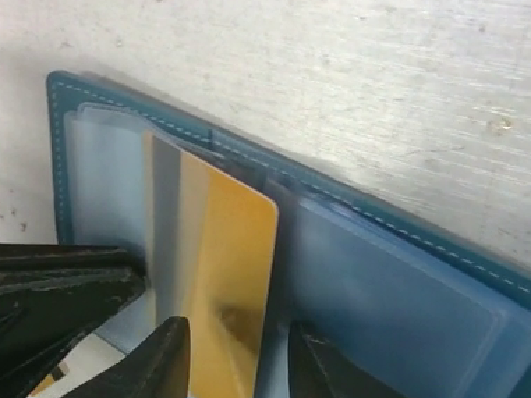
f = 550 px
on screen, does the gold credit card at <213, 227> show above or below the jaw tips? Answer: above
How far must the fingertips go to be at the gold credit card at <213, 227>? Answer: about 3 centimetres
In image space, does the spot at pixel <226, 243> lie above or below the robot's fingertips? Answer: above
